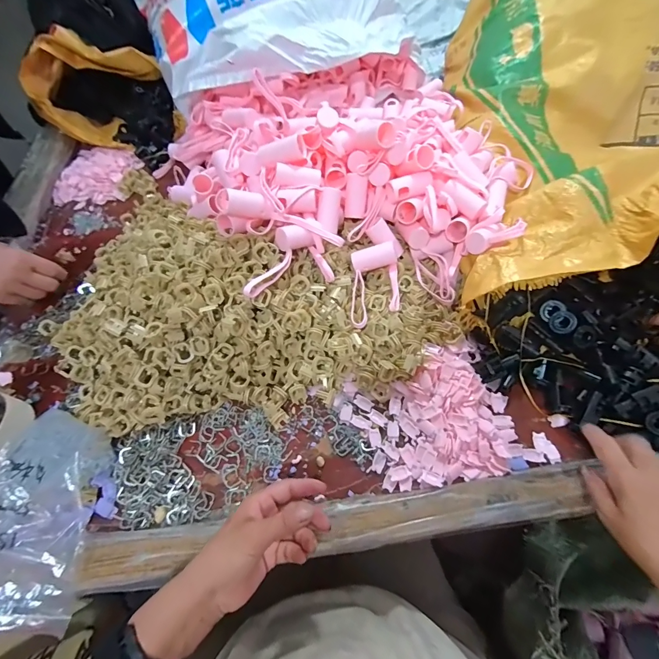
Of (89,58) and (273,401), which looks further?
(89,58)

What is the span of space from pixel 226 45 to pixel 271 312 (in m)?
0.48

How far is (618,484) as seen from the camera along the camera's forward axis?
0.30 m

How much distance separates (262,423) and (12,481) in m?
0.26

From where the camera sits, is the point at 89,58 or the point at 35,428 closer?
the point at 35,428

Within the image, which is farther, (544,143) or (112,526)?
(544,143)

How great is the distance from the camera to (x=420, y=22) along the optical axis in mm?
868

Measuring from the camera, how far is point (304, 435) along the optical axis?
426 mm

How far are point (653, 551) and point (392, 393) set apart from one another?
0.862 feet

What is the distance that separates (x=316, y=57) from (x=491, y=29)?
0.33 meters

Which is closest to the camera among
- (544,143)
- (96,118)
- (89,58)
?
(544,143)

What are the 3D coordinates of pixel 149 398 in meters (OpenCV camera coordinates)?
(-0.221, 0.086, 0.431)

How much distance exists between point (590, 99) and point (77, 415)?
882 millimetres

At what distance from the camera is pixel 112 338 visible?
17.41 inches

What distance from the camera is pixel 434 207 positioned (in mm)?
470

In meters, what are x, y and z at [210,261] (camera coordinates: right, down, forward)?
(-0.147, -0.085, 0.431)

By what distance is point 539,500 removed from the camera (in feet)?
1.18

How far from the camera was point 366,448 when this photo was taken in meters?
0.41

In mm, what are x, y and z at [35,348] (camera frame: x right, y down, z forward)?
(-431, 28, 515)

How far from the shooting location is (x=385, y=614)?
0.37 metres

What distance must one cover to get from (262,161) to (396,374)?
0.34 m

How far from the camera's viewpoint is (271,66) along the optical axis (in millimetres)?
590

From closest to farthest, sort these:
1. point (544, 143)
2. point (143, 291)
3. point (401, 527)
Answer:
point (401, 527) → point (143, 291) → point (544, 143)
